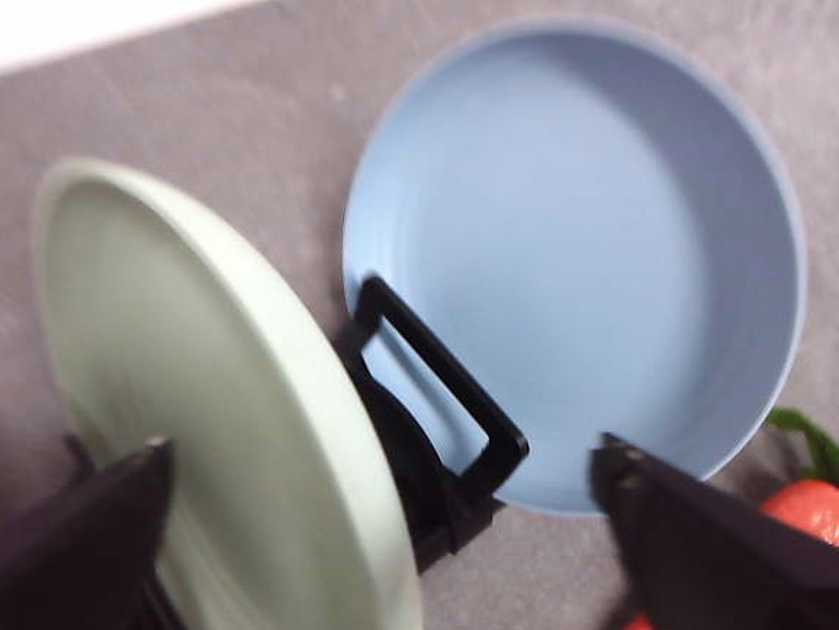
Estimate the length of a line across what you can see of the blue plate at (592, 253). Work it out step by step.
Real size: about 19.8 cm
Opposite edges: (432, 65), (738, 452)
Size in pixels = sqrt((738 - 432)^2 + (452 - 65)^2) = 493 px
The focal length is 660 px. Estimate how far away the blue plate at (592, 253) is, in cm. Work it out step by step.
Distance = focal length * real size / size in pixels = 660 * 19.8 / 493 = 26.5 cm
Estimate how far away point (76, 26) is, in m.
0.475
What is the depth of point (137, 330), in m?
0.212
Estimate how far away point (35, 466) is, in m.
0.312
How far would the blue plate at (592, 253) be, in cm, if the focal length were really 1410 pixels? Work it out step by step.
Distance = focal length * real size / size in pixels = 1410 * 19.8 / 493 = 56.6 cm
